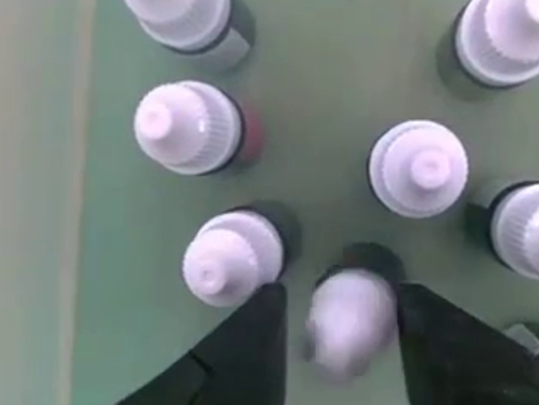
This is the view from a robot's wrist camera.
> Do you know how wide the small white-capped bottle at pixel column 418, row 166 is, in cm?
1.8cm
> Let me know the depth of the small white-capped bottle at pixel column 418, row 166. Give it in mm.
92mm
